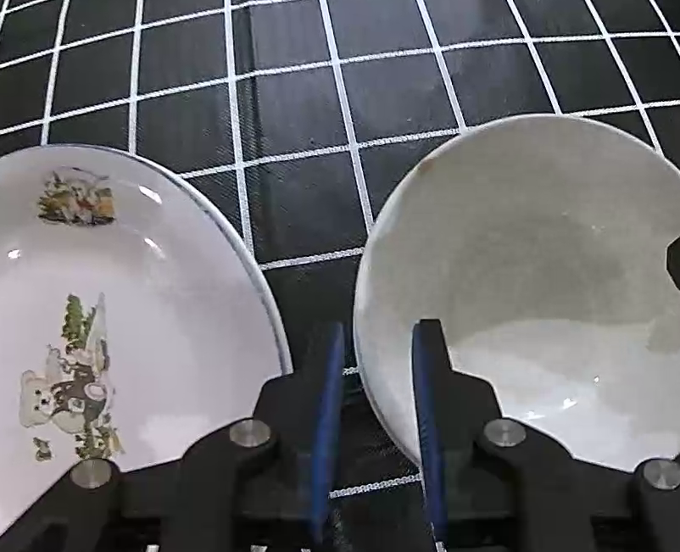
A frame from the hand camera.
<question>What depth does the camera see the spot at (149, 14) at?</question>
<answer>~241 mm</answer>
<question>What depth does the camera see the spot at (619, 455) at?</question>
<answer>~131 mm</answer>
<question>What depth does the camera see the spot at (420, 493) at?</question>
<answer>~187 mm</answer>
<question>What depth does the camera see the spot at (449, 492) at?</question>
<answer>~73 mm</answer>
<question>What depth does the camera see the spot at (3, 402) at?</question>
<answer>~172 mm</answer>
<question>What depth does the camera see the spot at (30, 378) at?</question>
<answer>~175 mm</answer>
